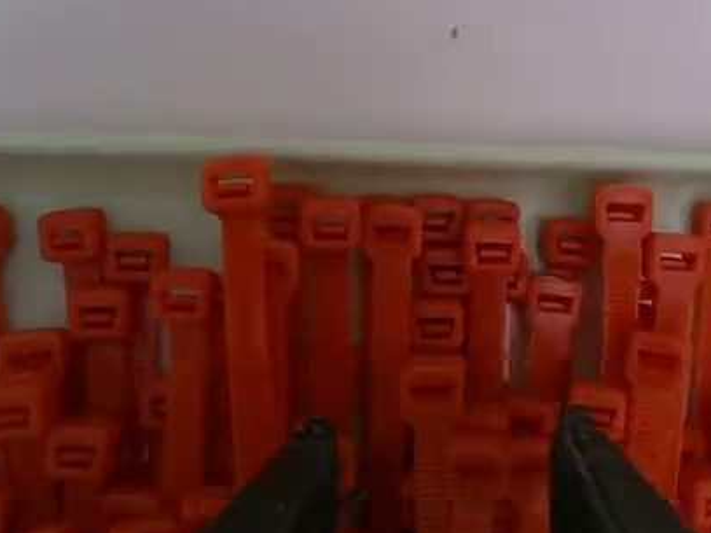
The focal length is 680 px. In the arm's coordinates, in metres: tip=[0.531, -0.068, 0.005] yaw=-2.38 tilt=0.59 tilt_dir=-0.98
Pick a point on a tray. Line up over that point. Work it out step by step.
Tray: pixel (142, 179)
Spot straight below the gripper: (440, 432)
Offset right in the picture ≈ -0.048 m
Offset up in the picture ≈ 0.040 m
Picture right, in the arm's axes = (cos(yaw), sin(yaw)) = (cos(-2.38), sin(-2.38)) = (-0.724, -0.690)
Picture up, in the arm's axes = (-sin(yaw), cos(yaw)) = (0.690, -0.724)
Move = offset right × picture right + offset up × picture up = -0.048 × (-0.724, -0.690) + 0.040 × (0.690, -0.724) = (0.062, 0.004) m
Target = tip + move = (0.531, -0.068) + (0.062, 0.004) = (0.593, -0.064) m
Length of the move = √(0.062² + 0.004²) = 0.062 m
Lined up to begin with (within 0.02 m)? 0.062 ≥ 0.02, so no
